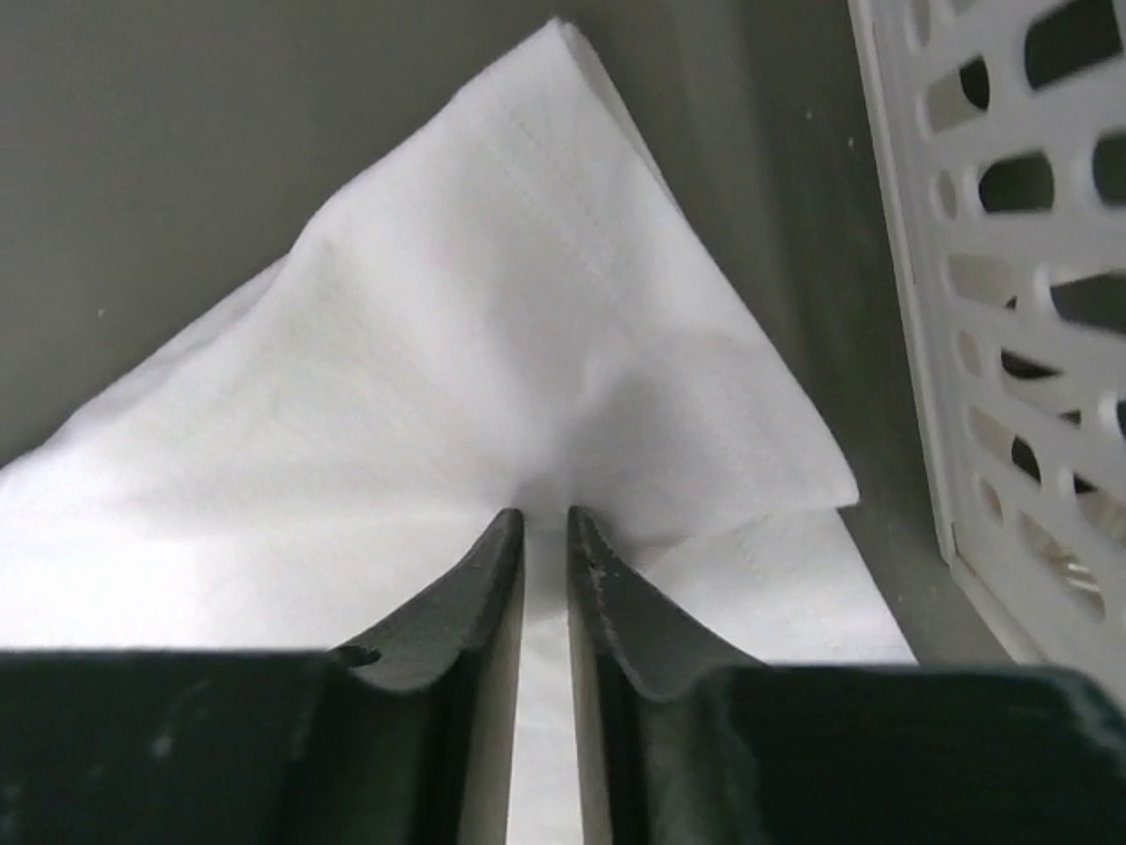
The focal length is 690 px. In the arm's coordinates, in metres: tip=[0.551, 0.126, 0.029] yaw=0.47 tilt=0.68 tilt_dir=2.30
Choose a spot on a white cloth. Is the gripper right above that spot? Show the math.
White cloth: at (502, 324)
Where the gripper would land: (545, 521)
Error right in the image ≈ -0.008 m
Error up in the image ≈ 0.042 m
Image right, in the arm's axes = (cos(yaw), sin(yaw)) = (cos(0.47), sin(0.47)) = (0.892, 0.453)
Image up, in the arm's axes = (-sin(yaw), cos(yaw)) = (-0.453, 0.892)
Move = error right × image right + error up × image up = -0.008 × (0.892, 0.453) + 0.042 × (-0.453, 0.892) = (-0.026, 0.034) m
New position = tip + move = (0.551, 0.126) + (-0.026, 0.034) = (0.525, 0.160) m
Distance to move = √((-0.026)² + 0.034²) = 0.043 m
Lined up (within 0.02 m)? 0.043 ≥ 0.02, so no
